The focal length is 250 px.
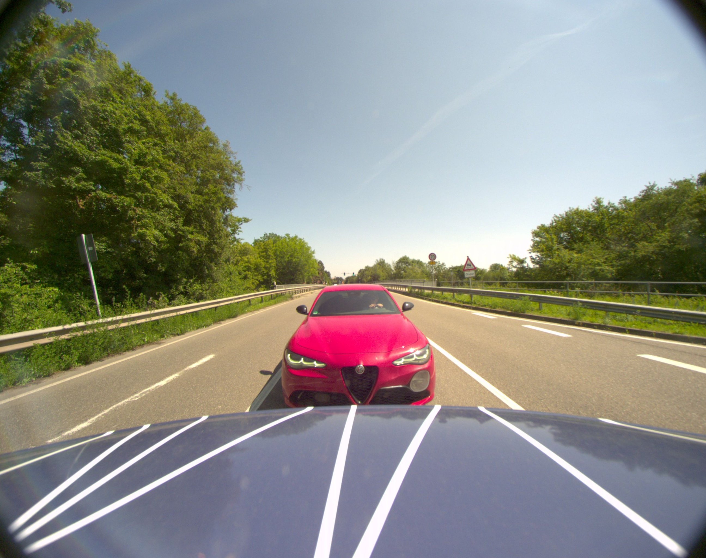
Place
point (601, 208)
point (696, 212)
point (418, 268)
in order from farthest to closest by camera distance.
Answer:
1. point (418, 268)
2. point (601, 208)
3. point (696, 212)

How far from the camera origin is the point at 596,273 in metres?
19.1

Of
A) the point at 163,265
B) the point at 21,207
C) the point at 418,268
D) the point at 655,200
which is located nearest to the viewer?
the point at 21,207

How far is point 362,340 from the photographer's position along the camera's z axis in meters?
3.03

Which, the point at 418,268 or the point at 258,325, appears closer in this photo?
the point at 258,325

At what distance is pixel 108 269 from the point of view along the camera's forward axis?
885cm

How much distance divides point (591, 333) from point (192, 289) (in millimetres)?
16713

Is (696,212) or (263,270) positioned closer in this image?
(696,212)

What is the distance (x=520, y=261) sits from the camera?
30242 mm

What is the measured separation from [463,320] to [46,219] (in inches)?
553

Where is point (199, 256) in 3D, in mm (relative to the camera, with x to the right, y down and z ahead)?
(-9447, -1543, 15116)

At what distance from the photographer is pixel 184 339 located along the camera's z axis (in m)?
7.57

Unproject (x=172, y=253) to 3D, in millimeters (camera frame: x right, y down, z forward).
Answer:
(-9277, -1425, 12612)

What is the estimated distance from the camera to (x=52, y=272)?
830 centimetres

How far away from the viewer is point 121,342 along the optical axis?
5751 mm

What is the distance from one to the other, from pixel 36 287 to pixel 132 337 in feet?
14.4

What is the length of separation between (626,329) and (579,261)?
18262 millimetres

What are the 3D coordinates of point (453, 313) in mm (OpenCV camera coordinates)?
(4546, 1448, 11338)

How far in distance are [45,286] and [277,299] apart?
11756 mm

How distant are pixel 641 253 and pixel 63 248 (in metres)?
29.1

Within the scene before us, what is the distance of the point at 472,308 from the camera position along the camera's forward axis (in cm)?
1195

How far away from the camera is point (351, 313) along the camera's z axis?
5.82m
